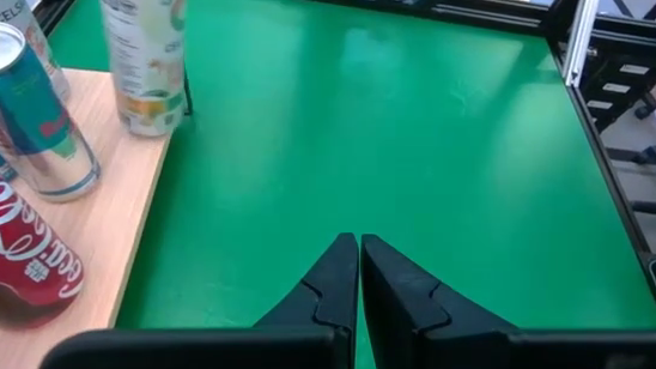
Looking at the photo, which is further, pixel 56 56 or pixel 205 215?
pixel 56 56

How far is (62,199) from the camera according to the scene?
311mm

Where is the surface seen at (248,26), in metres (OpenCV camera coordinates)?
(-0.116, -0.229, 0.560)

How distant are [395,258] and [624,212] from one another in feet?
1.632

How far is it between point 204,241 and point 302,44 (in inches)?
12.89

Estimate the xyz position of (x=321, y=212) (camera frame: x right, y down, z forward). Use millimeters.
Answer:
(-7, 29, 399)

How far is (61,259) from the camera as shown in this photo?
9.74 inches

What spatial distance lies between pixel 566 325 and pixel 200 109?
0.446 metres

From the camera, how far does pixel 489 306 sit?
0.365 m

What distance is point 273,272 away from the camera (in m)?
0.354

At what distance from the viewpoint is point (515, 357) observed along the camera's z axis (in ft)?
0.117

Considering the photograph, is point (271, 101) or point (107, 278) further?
point (271, 101)

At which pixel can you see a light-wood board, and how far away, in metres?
[115,180], 0.334 metres

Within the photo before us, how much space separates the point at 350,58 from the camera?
0.551 meters

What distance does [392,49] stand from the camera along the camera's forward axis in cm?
57.7

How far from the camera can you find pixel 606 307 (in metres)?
0.382

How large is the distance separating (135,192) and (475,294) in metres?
0.324

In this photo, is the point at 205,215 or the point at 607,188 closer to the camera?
the point at 205,215
